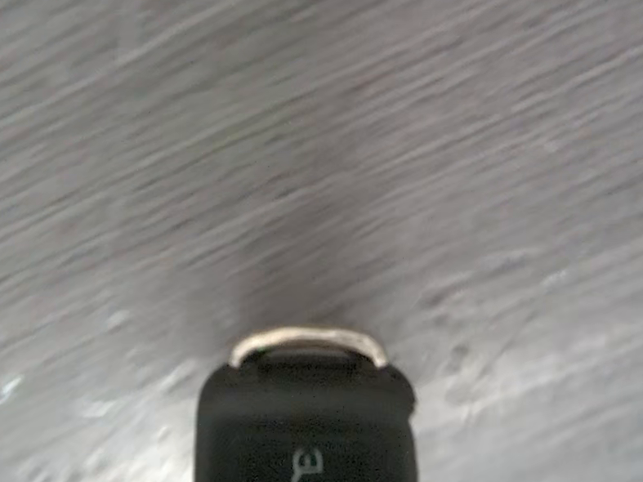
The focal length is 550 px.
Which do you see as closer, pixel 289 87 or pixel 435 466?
pixel 289 87

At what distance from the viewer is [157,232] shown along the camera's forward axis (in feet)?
0.37

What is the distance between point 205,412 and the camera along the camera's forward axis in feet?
0.27

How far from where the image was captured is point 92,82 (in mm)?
105

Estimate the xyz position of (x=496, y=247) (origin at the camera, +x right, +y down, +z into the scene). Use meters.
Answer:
(0.036, 0.001, 0.114)

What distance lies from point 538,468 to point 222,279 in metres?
0.08

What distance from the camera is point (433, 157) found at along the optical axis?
10.9 centimetres

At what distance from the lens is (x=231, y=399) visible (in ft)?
0.26

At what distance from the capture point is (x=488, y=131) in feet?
0.35

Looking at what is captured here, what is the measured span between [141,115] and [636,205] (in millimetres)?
101

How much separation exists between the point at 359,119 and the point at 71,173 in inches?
2.30

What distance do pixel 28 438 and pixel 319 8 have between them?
0.353 feet

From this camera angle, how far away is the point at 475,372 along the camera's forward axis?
0.12m

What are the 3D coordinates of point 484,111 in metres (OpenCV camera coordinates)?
(0.032, -0.024, 0.107)

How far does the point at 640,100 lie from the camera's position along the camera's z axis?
0.349ft

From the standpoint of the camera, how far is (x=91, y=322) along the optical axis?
0.12m

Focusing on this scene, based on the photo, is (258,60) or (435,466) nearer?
(258,60)

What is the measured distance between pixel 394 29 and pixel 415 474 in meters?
0.07

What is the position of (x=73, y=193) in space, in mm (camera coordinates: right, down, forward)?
(-50, -9, 111)

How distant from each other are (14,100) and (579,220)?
4.53 inches
